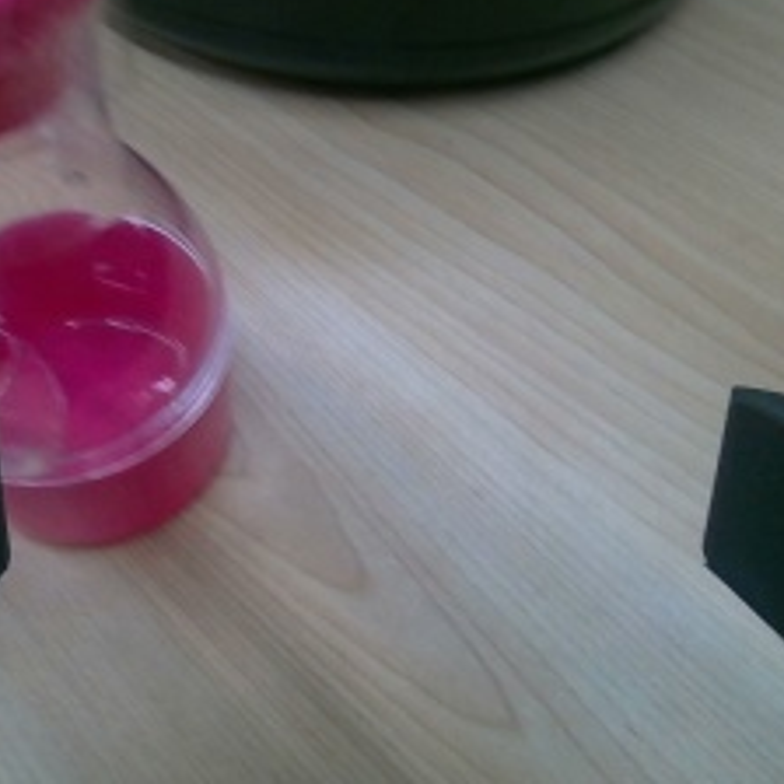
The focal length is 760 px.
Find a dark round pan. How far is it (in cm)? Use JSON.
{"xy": [400, 1], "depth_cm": 20.7}
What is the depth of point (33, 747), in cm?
14.4
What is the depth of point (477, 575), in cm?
16.3
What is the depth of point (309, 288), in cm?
20.3
